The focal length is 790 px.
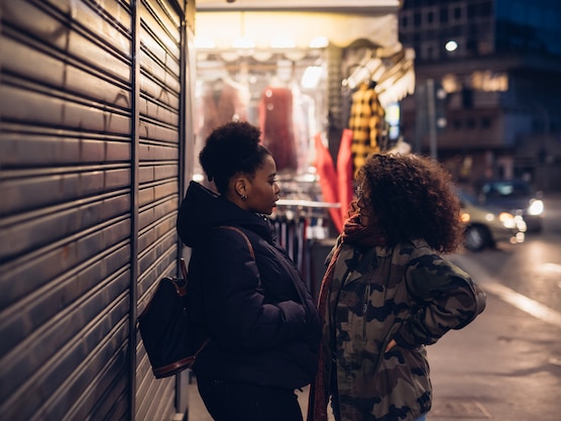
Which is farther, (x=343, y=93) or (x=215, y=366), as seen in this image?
(x=343, y=93)

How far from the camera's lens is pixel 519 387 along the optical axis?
277 inches

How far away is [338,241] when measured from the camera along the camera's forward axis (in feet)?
11.5

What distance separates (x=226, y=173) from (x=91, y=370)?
0.87 m

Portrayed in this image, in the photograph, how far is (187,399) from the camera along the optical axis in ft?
17.8

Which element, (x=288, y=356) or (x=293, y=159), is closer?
(x=288, y=356)

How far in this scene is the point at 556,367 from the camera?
7.76 meters

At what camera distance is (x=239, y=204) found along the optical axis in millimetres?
2957

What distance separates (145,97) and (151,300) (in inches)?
41.9

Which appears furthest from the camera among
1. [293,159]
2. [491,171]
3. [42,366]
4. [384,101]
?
[491,171]

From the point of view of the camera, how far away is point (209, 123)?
869cm

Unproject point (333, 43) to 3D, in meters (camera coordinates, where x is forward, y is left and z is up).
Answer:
(7.58, -0.51, 1.60)

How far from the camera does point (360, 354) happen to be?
10.4ft

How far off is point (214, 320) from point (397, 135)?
11.9m

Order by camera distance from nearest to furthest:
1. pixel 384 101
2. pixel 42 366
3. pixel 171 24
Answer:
1. pixel 42 366
2. pixel 171 24
3. pixel 384 101

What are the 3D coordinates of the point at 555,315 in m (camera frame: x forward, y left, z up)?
(10.62, -3.67, -1.40)

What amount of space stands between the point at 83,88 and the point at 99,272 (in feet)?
2.14

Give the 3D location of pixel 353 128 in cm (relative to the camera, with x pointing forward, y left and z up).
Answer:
(893, -83, 92)

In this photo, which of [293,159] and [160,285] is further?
[293,159]

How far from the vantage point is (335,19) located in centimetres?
750

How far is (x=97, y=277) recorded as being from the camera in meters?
2.66

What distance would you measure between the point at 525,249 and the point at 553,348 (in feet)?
36.4

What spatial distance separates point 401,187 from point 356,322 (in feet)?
1.89
